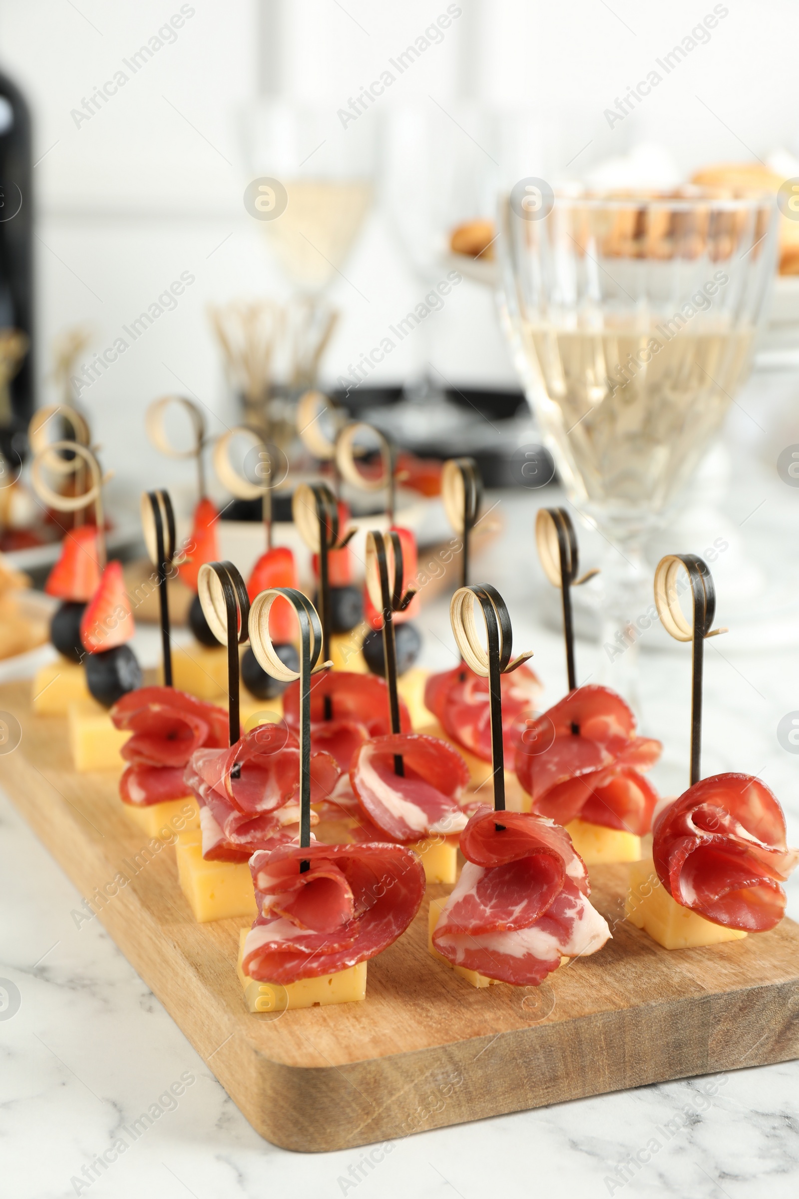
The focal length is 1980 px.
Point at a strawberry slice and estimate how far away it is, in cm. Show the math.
Location: (200, 542)
Edges: (192, 590), (211, 500)
Apparent span = sqrt((211 - 192)**2 + (590 - 500)**2) = 92 px
True span ~ 2.9 cm
Depth = focal length * true span / apparent span = 1980 * 2.9 / 92 = 62.4 cm
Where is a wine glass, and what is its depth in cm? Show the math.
Location: (632, 355)
Edges: (618, 690), (636, 193)
Apparent span = sqrt((636 - 618)**2 + (690 - 193)**2) = 497 px
True span ~ 14.3 cm
Depth = focal length * true span / apparent span = 1980 * 14.3 / 497 = 57.0 cm
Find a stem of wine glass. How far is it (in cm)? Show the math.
Location: (624, 618)
Edges: (629, 534), (636, 716)
Apparent span = sqrt((636 - 629)**2 + (716 - 534)**2) = 182 px
True span ~ 5.4 cm
Depth = focal length * true span / apparent span = 1980 * 5.4 / 182 = 58.7 cm
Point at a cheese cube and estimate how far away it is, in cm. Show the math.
Location: (301, 988)
Edges: (242, 986), (365, 989)
Apparent span = sqrt((365 - 242)**2 + (989 - 986)**2) = 123 px
True span ~ 2.7 cm
Depth = focal length * true span / apparent span = 1980 * 2.7 / 123 = 43.5 cm
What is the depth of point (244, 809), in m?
0.466
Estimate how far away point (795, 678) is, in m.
0.669
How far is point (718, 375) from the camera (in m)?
0.572
